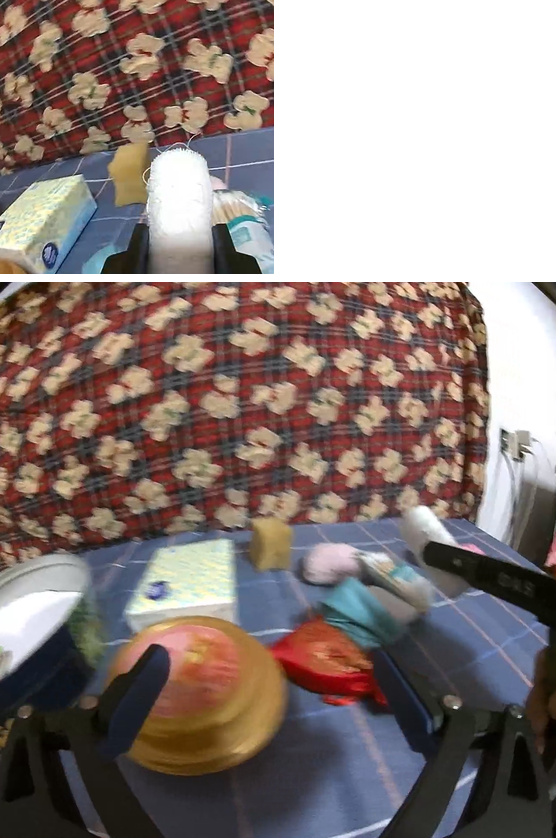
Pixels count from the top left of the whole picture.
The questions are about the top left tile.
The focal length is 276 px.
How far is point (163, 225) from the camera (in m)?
0.110
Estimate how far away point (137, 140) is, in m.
0.489
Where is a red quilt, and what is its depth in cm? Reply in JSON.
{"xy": [176, 0], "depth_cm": 35.3}
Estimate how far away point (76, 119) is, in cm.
47.1
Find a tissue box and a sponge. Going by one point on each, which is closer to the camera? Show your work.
Tissue box: at (41, 224), depth ≈ 24.4 cm
Sponge: at (128, 182), depth ≈ 31.1 cm
Comparison: 24.4 < 31.1
Closer to the camera: tissue box
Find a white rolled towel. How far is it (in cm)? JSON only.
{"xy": [179, 211], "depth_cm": 11.3}
